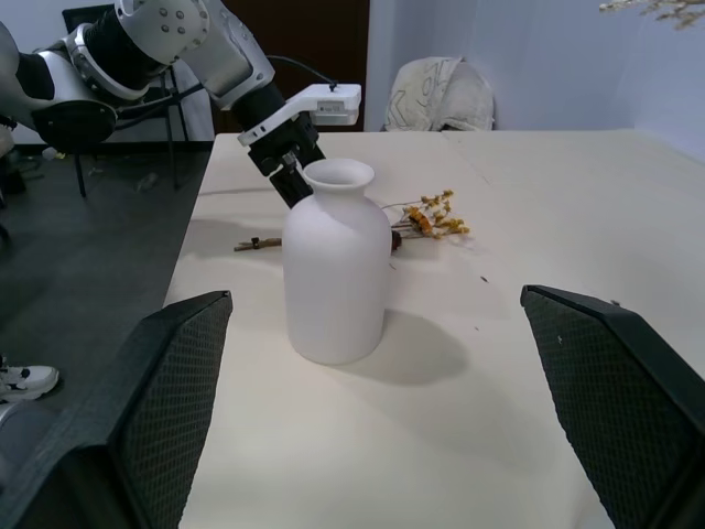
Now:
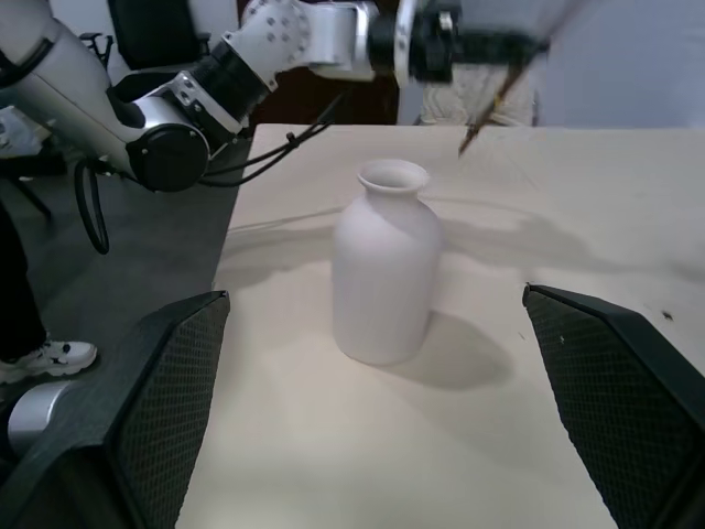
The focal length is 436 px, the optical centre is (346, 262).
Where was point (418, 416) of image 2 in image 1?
[376, 413]
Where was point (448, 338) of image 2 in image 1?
[406, 336]
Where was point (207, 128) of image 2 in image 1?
moved
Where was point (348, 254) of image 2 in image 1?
[298, 253]
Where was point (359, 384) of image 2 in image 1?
[317, 384]
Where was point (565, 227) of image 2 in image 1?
[520, 224]
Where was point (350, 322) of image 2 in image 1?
[305, 322]
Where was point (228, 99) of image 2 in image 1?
moved
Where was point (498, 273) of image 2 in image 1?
[455, 270]
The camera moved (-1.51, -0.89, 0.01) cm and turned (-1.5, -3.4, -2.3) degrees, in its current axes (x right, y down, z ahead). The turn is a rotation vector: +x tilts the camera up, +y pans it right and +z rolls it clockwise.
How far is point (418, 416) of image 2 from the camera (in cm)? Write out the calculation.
In image 1: (376, 413)
Lens distortion: small
Without the rotation = (376, 413) rotated by (1.5, 3.4, 2.3) degrees = (396, 403)
Parallax in x = 396 - 418 = -22 px
Pixels from centre = 396 - 346 = 50 px
Depth = (focal length * move right - pixels from centre * move ahead) / parallax = (436 * (-1.51) - 50 * 0.01) / (-22) = (-658.36 - 0.5) / (-22) = -658.86 / (-22) = 29.9 cm
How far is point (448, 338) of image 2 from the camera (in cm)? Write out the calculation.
In image 1: (406, 336)
Lens distortion: small
Without the rotation = (406, 336) rotated by (1.5, 3.4, 2.3) degrees = (429, 328)
Parallax in x = 429 - 448 = -19 px
Pixels from centre = 429 - 346 = 83 px
Depth = (focal length * move right - pixels from centre * move ahead) / parallax = (436 * (-1.51) - 83 * 0.01) / (-19) = (-658.36 - 0.83) / (-19) = -659.19 / (-19) = 34.7 cm
